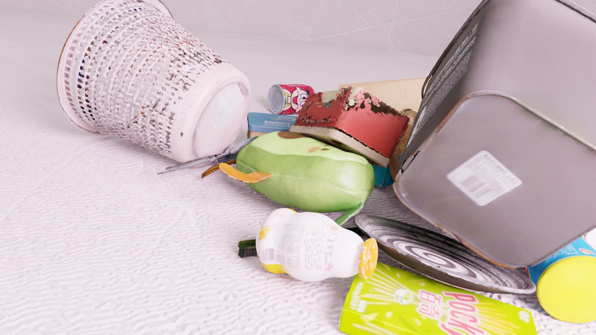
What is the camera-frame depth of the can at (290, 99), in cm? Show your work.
Opposite edges: (268, 92), (313, 92)
True size parallel to the image plane ≈ 10.2 cm
Size in the image = 313 - 268 = 45 px
Focal length ≈ 430 px
Depth = focal length × true size / size in the image = 430 × 10.2 / 45 = 97.5 cm
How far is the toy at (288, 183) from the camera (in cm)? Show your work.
Opposite edges: (220, 162), (359, 211)
True size parallel to the image plane ≈ 18.3 cm
Size in the image = √((359 - 220)² + (211 - 162)²) = 147 px
Depth = focal length × true size / size in the image = 430 × 18.3 / 147 = 53.5 cm
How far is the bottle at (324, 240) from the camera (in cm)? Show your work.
Opposite edges: (258, 233), (376, 264)
True size parallel to the image plane ≈ 11.2 cm
Size in the image = √((376 - 258)² + (264 - 233)²) = 122 px
Depth = focal length × true size / size in the image = 430 × 11.2 / 122 = 39.5 cm
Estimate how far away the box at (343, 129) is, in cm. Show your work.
Opposite edges: (305, 101), (400, 138)
True size parallel to the image plane ≈ 13.2 cm
Size in the image = √((400 - 305)² + (138 - 101)²) = 102 px
Depth = focal length × true size / size in the image = 430 × 13.2 / 102 = 55.6 cm
